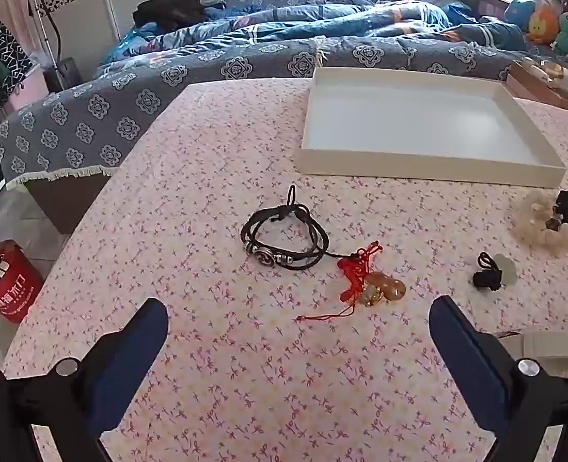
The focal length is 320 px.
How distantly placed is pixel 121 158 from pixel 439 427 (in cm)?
107.2

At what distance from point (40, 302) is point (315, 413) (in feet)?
0.945

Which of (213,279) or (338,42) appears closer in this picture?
(213,279)

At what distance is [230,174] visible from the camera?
356 millimetres

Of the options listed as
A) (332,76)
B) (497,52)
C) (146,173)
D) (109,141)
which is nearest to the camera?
(146,173)

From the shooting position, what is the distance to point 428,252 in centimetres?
26.2

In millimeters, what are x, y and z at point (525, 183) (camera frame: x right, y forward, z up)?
(285, 295, 51)

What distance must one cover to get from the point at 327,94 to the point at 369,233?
28.0cm

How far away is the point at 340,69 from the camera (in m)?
0.462

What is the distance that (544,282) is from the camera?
0.221 m

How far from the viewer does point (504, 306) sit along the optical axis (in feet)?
0.708

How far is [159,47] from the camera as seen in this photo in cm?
144.7

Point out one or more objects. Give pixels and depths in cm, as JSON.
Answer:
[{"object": "pink floral tablecloth", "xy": [276, 399], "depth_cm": 19.7}, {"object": "bare white tray", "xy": [431, 164], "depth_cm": 30.4}, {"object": "red knotted charm", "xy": [366, 280], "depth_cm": 24.8}]

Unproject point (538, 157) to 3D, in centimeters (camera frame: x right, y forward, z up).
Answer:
(34.7, 32.4, 9.5)

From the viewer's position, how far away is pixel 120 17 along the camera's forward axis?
7.121 ft

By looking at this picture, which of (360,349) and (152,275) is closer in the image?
(360,349)

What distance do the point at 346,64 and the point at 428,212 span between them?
0.600m

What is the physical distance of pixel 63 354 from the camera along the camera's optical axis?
221mm
